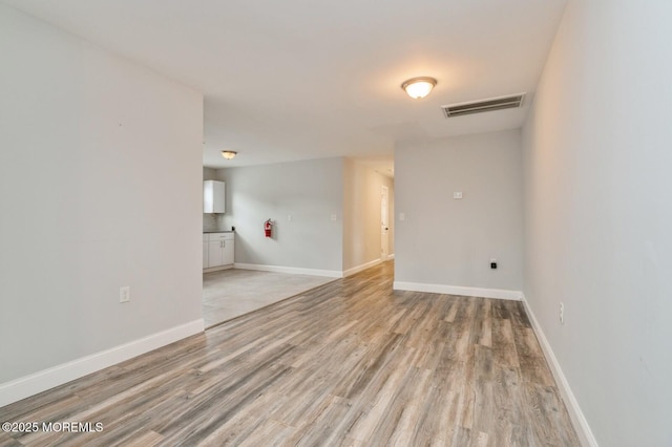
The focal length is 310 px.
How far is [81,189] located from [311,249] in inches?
174

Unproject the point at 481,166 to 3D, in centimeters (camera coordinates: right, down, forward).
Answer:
(213, -84, 449)

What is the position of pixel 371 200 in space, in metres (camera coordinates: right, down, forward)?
(0.85, -0.54, 7.41)

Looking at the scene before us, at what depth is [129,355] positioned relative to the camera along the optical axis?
2459 mm

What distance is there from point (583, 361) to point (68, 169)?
3.36 metres

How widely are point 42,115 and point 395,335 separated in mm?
3224

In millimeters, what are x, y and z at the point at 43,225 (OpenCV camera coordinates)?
(-1917, 10, 2014)

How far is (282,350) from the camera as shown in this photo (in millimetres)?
2609

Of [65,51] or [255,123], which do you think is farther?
[255,123]

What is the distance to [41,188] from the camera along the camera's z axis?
6.59 ft

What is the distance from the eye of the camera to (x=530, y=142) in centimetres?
337

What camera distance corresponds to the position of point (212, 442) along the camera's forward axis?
1.52 m

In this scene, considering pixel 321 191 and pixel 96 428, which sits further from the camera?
pixel 321 191

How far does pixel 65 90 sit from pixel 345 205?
458 cm

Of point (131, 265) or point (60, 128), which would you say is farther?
point (131, 265)

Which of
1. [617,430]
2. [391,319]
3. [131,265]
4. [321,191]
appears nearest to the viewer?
[617,430]

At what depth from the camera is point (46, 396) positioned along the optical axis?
1.94 meters

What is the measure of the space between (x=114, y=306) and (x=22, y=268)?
648mm

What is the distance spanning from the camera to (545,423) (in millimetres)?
1670

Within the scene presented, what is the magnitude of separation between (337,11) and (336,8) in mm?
20

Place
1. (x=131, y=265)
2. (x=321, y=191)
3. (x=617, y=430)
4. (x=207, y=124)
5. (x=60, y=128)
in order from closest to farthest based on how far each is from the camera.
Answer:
(x=617, y=430)
(x=60, y=128)
(x=131, y=265)
(x=207, y=124)
(x=321, y=191)

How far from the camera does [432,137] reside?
473cm

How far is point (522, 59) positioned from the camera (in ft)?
8.16
